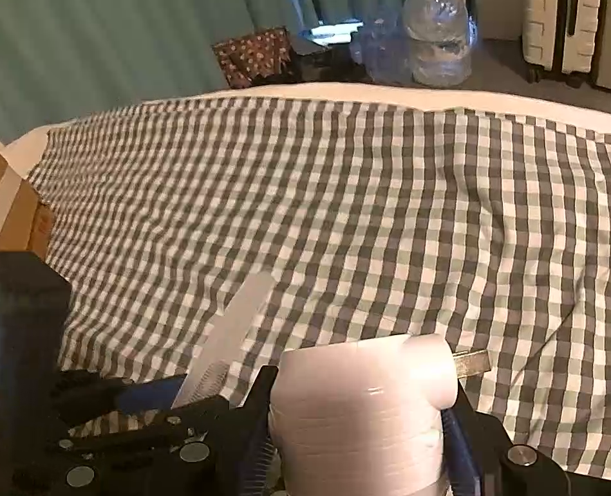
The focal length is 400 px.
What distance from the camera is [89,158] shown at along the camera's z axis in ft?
1.66

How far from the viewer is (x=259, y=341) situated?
0.875ft

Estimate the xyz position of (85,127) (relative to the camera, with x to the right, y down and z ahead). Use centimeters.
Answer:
(-34.9, -19.1, 53.6)

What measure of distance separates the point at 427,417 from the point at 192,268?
270 millimetres

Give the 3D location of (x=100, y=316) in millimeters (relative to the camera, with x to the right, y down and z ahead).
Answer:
(-198, 61, 340)

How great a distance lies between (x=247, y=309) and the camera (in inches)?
11.03

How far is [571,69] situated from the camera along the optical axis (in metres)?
1.14

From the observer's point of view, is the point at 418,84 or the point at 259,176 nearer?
the point at 259,176

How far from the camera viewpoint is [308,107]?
383 mm

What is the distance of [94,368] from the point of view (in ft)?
1.00

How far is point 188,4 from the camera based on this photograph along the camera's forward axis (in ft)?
3.92

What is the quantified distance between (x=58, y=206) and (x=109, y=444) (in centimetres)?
45.0

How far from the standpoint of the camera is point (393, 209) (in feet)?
0.97

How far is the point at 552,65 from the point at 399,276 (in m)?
1.43

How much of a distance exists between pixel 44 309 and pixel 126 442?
8.0 cm

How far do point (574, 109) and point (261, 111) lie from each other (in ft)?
1.01

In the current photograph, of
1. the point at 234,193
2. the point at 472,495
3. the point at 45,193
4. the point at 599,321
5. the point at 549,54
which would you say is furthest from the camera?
the point at 549,54

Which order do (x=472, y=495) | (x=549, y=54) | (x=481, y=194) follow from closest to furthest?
(x=472, y=495)
(x=481, y=194)
(x=549, y=54)

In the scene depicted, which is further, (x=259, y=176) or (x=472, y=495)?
(x=259, y=176)

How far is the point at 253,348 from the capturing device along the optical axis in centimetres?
26.5

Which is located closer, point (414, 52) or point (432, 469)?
point (432, 469)

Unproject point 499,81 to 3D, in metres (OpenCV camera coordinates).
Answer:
(0.723, -0.663, 1.307)

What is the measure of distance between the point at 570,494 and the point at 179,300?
308 mm
